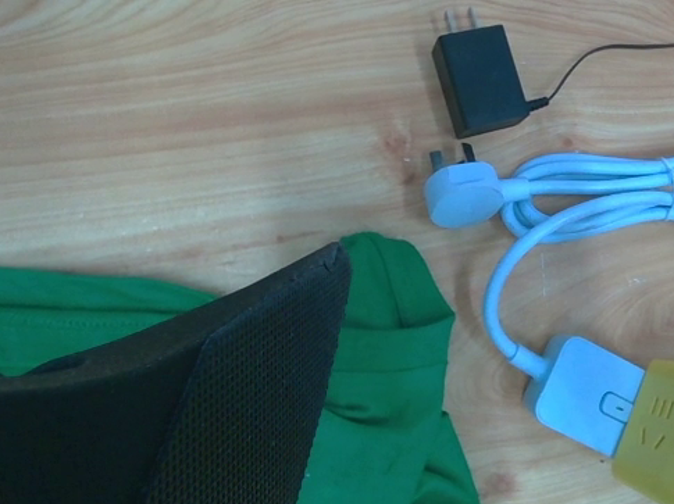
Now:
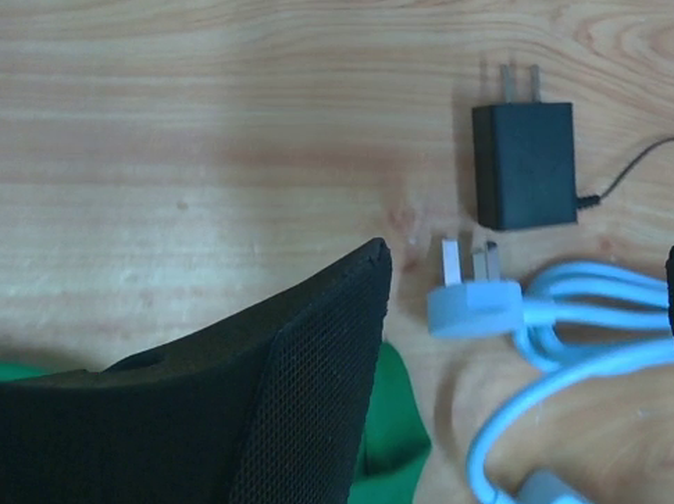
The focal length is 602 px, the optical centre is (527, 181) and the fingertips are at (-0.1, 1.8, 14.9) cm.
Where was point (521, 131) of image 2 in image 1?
[467, 55]
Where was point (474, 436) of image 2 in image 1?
[484, 293]
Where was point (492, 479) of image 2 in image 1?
[513, 337]
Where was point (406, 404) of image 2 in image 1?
[428, 286]
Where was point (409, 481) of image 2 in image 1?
[440, 335]
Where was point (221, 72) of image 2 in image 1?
[242, 58]
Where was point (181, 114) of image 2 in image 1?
[218, 92]
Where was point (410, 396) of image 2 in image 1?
[431, 280]
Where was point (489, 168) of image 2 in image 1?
[450, 89]
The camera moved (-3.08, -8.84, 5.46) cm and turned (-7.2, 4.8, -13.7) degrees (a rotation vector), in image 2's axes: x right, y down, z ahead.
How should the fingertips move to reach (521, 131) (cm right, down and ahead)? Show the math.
In image 1: (467, 55)
Lens distortion: small
Without the rotation = (467, 55) rotated by (7.2, -4.8, 13.7) degrees = (455, -45)
Disparity in y = -45 − 131 = -176 px
Pixels from centre = -45 − 181 = -226 px
Depth = (focal length × move down − pixels from centre × move ahead) / disparity = (602 × (-8.84) − (-226) × 5.46) / (-176) = (-5321.68 − (-1233.96)) / (-176) = -4087.72 / (-176) = 23.2 cm
Right of the camera = (x − centre x) × depth / focal length = (521 − 527) × 23.2 / 602 = -0.2 cm
Down from the camera = (y − centre y) × depth / focal length = (131 − 181) × 23.2 / 602 = -1.9 cm
Offset = (right, down, depth) − fingertips = (-0.2, -1.9, 23.2) − (-0.1, 1.8, 14.9) = (-0.1, -3.7, 8.3) cm
Would closing now pinch that exact spot? no
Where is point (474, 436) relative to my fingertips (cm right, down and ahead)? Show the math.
In image 1: (484, 293)
Lens distortion: small
Without the rotation = (484, 293) rotated by (7.2, -4.8, 13.7) degrees = (418, 198)
Disparity in y = 198 − 436 = -238 px
Pixels from centre = 198 − 181 = 17 px
Depth = (focal length × move down − pixels from centre × move ahead) / disparity = (602 × (-8.84) − 17 × 5.46) / (-238) = (-5321.68 − 92.82) / (-238) = -5414.5 / (-238) = 22.8 cm
Right of the camera = (x − centre x) × depth / focal length = (474 − 527) × 22.8 / 602 = -2.0 cm
Down from the camera = (y − centre y) × depth / focal length = (436 − 181) × 22.8 / 602 = 9.7 cm
Offset = (right, down, depth) − fingertips = (-2.0, 9.7, 22.8) − (-0.1, 1.8, 14.9) = (-1.9, 7.9, 7.9) cm
Would closing now pinch that exact spot? no
